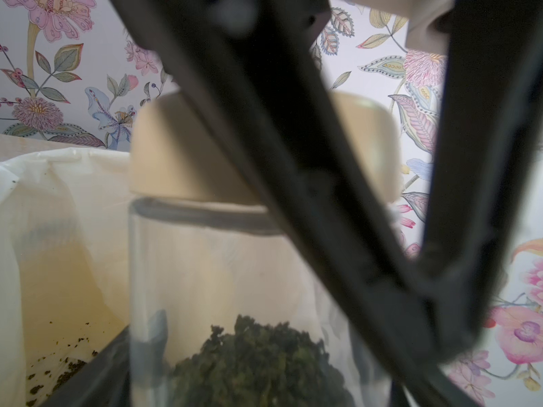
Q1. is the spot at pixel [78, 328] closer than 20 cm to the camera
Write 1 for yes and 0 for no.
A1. 0

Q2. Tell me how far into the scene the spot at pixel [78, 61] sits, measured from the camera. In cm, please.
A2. 51.1 cm.

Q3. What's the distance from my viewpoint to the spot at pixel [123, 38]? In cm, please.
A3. 53.7 cm.

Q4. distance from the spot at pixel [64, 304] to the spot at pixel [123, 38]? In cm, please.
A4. 58.4 cm.

